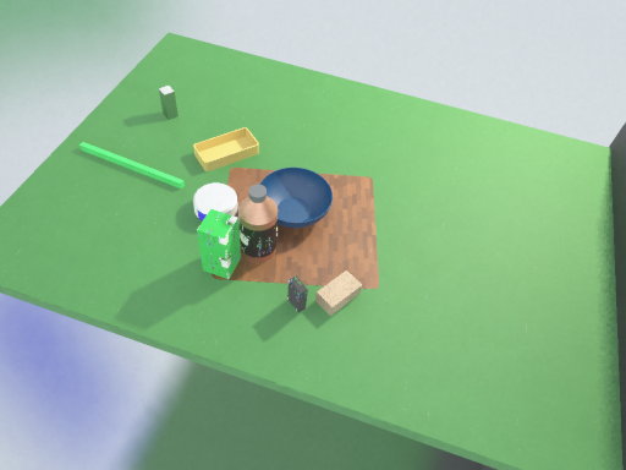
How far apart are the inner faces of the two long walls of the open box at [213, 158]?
approx. 6 cm
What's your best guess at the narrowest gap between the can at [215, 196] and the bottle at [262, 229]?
approx. 5 cm
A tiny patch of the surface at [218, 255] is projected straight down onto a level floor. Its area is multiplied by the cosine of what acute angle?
approx. 90 degrees
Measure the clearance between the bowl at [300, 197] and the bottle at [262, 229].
approx. 1 cm
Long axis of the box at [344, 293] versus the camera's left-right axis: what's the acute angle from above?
approx. 42 degrees
